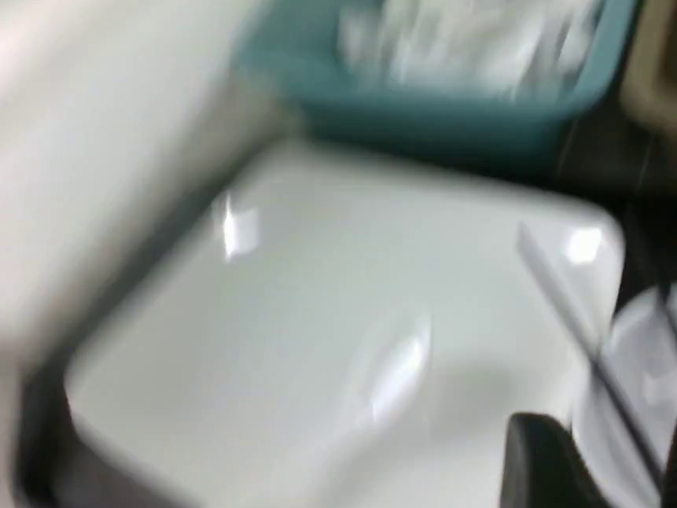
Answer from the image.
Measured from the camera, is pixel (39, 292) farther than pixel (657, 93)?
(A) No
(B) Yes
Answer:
B
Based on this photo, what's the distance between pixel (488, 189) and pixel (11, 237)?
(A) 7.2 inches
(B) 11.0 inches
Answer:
B
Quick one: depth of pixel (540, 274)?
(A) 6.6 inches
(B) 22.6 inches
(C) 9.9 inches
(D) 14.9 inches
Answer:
D
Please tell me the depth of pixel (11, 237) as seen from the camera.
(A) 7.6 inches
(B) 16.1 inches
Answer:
B
